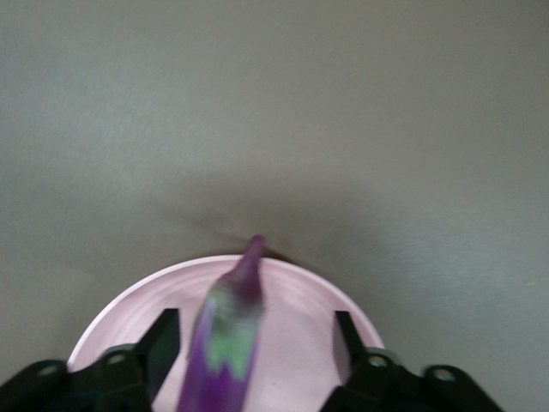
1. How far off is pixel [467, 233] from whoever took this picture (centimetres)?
23.0 centimetres
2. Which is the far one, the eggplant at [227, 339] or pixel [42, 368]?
The eggplant at [227, 339]
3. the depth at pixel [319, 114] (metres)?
0.212 metres
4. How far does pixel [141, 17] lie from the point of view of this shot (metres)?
0.196 metres
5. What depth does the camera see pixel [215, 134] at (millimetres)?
206 millimetres
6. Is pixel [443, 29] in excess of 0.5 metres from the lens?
Nope
